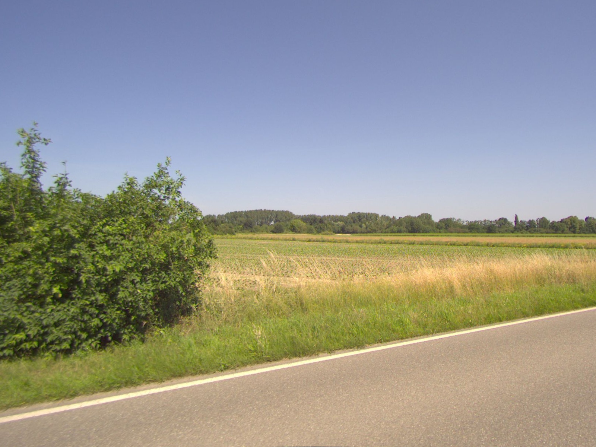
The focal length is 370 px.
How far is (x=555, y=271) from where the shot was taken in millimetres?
10877

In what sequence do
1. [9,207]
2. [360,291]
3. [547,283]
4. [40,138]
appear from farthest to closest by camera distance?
[547,283] → [360,291] → [9,207] → [40,138]

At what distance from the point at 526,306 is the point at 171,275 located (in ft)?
22.0

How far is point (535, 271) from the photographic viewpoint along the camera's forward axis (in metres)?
10.6

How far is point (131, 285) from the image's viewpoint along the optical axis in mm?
5031

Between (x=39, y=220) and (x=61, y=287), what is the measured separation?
1211 millimetres

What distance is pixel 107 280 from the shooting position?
5.07 meters

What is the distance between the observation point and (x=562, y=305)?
24.9 feet

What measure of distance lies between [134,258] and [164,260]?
18.6 inches

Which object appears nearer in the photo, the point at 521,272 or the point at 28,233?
the point at 28,233

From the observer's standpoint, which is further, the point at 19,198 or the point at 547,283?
the point at 547,283

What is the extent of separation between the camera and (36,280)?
185 inches

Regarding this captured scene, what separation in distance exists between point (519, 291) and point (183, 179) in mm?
7494

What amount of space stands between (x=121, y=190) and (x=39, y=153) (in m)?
1.41

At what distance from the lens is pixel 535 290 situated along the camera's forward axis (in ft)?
27.6

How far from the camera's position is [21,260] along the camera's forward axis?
16.4 ft

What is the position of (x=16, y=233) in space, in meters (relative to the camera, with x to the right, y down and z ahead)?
(-3.69, 0.13, 5.01)

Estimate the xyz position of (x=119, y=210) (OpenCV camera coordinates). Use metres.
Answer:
(-2.84, -0.20, 5.99)

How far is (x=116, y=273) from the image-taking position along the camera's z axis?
5160 mm

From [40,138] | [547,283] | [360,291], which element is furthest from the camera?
[547,283]

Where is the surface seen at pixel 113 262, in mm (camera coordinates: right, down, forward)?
(-2431, 490, 4982)

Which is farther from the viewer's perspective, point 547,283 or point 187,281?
point 547,283

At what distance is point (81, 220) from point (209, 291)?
292cm
